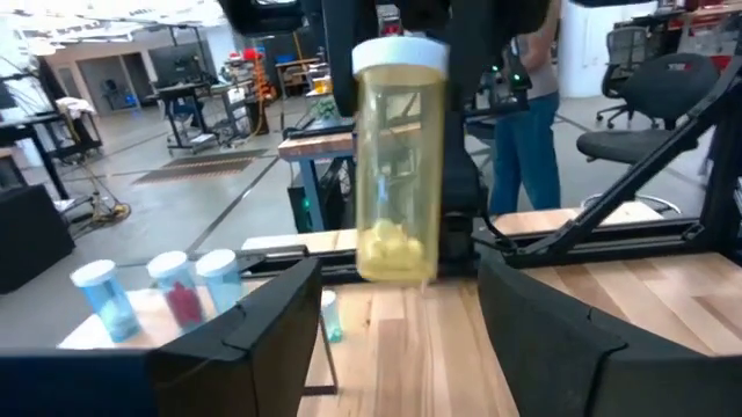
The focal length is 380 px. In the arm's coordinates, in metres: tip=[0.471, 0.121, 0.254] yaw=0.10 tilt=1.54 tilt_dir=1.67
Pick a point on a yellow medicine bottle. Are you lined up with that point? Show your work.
Yellow medicine bottle: pixel (400, 163)
Going straight down, the gripper lands at: (408, 277)
Offset right in the image ≈ 0.003 m
Offset up in the image ≈ 0.012 m
Image right, in the arm's axes = (cos(yaw), sin(yaw)) = (cos(0.10), sin(0.10)) = (0.995, 0.100)
Image up, in the arm's axes = (-sin(yaw), cos(yaw)) = (-0.100, 0.995)
Move = offset right × image right + offset up × image up = 0.003 × (0.995, 0.100) + 0.012 × (-0.100, 0.995) = (0.002, 0.012) m
New position = tip + move = (0.471, 0.121) + (0.002, 0.012) = (0.473, 0.133) m
Distance to move = √(0.002² + 0.012²) = 0.012 m
Lined up (within 0.02 m)? 0.012 < 0.02, so yes
